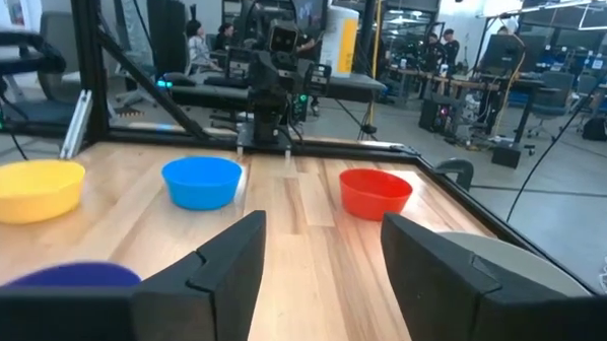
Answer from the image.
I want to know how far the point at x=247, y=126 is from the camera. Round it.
About 83cm
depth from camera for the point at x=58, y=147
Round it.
About 66cm
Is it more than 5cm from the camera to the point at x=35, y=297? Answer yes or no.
No
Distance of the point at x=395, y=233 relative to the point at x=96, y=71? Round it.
About 76cm
